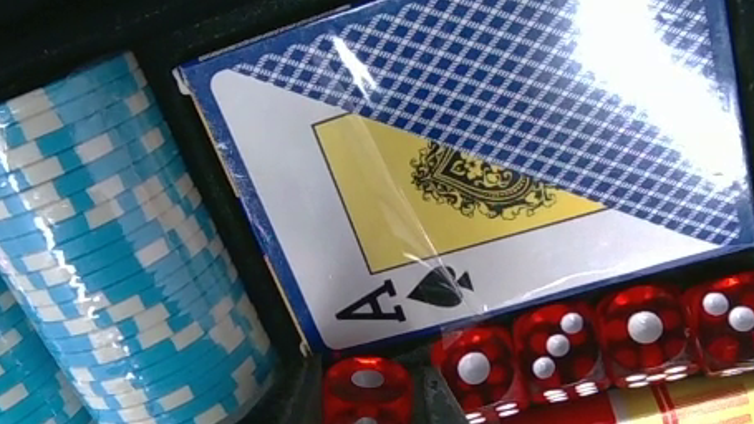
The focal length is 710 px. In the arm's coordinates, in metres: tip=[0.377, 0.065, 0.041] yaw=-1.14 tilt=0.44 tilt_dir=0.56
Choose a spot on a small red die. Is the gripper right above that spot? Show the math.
Small red die: at (367, 385)
Where the gripper would land: (367, 374)
Gap right in the picture ≈ 0.001 m
Gap up in the picture ≈ 0.003 m
Picture right, in the arm's axes = (cos(yaw), sin(yaw)) = (cos(-1.14), sin(-1.14)) = (0.418, -0.909)
Picture up, in the arm's axes = (-sin(yaw), cos(yaw)) = (0.909, 0.418)
Move = gap right * picture right + gap up * picture up = 0.001 * (0.418, -0.909) + 0.003 * (0.909, 0.418) = (0.003, 0.000) m
Goal = tip + move = (0.377, 0.065) + (0.003, 0.000) = (0.380, 0.065) m
Distance to move = sqrt(0.003^2 + 0.000^2) = 0.003 m
Lined up (within 0.02 m)? 0.003 < 0.02, so yes
